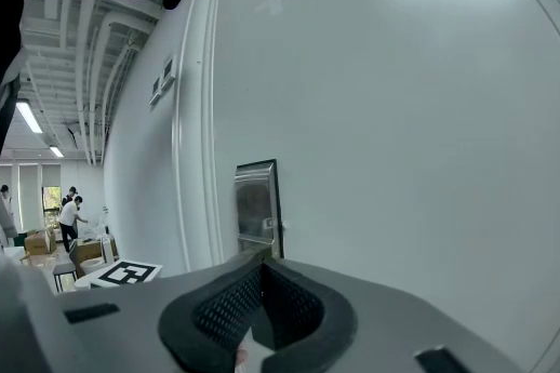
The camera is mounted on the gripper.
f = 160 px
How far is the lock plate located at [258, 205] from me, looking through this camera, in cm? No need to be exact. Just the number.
21
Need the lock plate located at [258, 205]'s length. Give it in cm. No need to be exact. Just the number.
11
